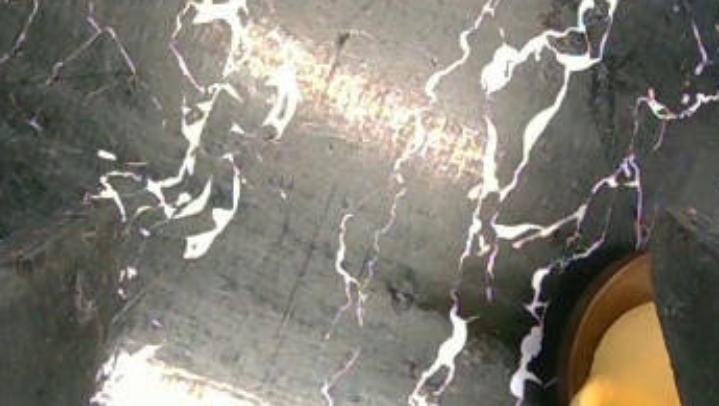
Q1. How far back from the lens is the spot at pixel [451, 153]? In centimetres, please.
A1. Approximately 35.1 centimetres.

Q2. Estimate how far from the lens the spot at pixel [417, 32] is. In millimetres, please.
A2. I'd say 344 millimetres.

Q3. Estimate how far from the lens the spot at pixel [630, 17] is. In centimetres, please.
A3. About 37.0 centimetres.

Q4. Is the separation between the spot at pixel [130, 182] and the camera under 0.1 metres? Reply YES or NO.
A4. NO

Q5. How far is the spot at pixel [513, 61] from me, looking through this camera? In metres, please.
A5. 0.356 metres, roughly.

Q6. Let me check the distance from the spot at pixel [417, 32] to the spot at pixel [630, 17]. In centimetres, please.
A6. Approximately 9.6 centimetres.

